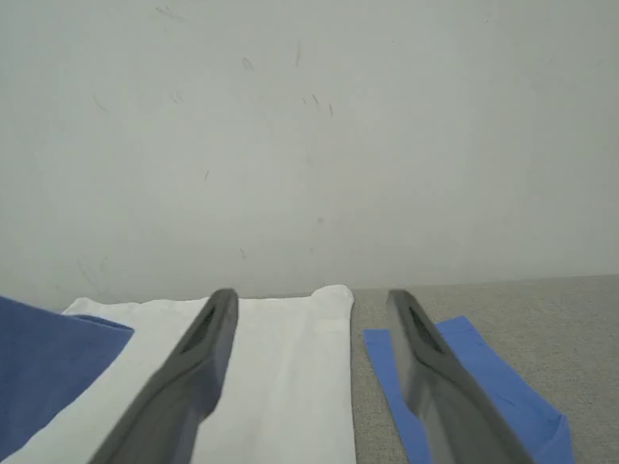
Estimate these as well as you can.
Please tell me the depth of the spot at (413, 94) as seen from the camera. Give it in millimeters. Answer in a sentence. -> The range from the camera to the spot at (413, 94) is 479 millimeters.
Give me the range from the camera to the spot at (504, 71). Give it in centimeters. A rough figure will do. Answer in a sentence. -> The distance from the camera to the spot at (504, 71) is 46 centimeters.
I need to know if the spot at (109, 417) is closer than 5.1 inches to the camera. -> Nope
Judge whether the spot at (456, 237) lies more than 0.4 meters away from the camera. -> Yep
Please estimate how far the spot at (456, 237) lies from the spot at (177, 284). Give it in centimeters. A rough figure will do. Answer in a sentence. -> In the real scene, the spot at (456, 237) and the spot at (177, 284) are separated by 44 centimeters, point to point.
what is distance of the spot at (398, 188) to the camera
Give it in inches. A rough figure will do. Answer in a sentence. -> The distance from the camera to the spot at (398, 188) is 21 inches.
